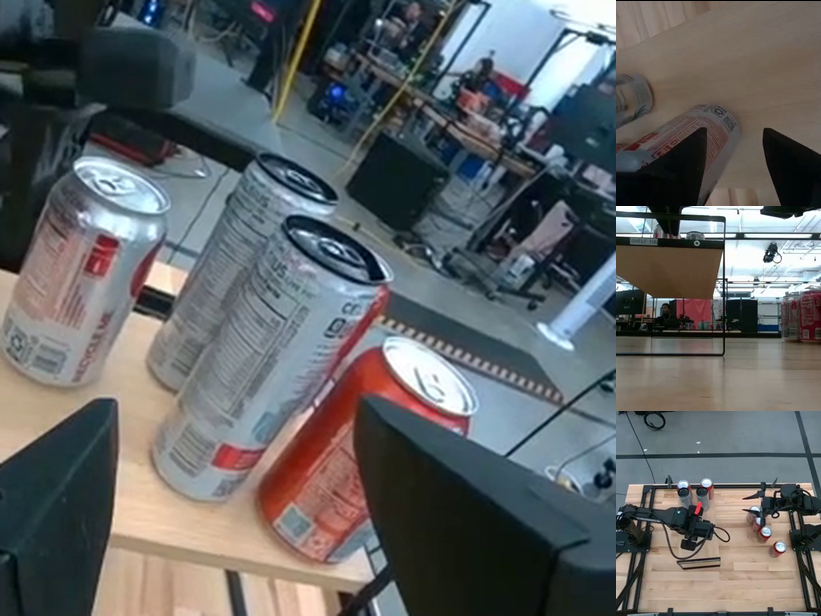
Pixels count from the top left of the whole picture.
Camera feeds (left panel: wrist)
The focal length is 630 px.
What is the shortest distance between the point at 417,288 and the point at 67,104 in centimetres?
366.8

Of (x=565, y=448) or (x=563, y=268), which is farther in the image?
(x=563, y=268)

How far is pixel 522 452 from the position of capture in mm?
2832

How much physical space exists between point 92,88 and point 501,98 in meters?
4.88

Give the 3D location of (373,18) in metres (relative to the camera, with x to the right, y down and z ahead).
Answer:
(0.445, -2.101, 4.716)

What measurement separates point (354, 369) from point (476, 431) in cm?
257.2

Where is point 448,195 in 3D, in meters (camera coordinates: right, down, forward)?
(0.977, -0.819, 4.808)

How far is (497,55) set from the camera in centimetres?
466.7

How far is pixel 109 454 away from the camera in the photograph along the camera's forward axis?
0.295 feet

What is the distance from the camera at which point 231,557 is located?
1.058ft

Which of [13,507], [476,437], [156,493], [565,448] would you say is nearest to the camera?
[13,507]

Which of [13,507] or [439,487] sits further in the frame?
[439,487]

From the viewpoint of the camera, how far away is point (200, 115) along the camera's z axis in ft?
3.29

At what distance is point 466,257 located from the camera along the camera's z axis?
4385 millimetres

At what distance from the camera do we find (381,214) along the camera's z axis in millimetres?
4482

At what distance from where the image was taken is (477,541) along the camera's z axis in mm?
75

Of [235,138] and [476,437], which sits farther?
[476,437]

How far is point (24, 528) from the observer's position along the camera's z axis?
58 mm

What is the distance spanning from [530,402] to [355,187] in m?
1.93

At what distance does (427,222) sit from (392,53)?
50.04 inches

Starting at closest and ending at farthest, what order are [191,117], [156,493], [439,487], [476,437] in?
[439,487] → [156,493] → [191,117] → [476,437]

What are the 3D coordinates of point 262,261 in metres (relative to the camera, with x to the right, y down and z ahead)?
(-0.022, -0.022, 0.297)

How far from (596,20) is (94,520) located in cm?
519.9
